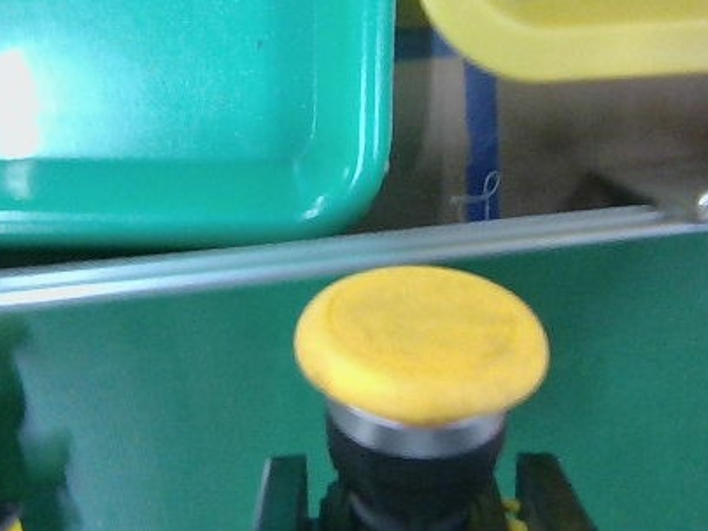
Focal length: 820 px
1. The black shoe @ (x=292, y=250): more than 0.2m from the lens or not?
I can't find the black shoe in this picture.
2. What's the depth to the point at (x=263, y=388)? [m] Reply in plain English.
Its depth is about 0.192m.
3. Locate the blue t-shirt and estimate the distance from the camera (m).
I don't see a blue t-shirt.
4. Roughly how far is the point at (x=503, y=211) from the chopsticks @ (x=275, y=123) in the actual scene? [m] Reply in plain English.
This photo doesn't show any chopsticks.
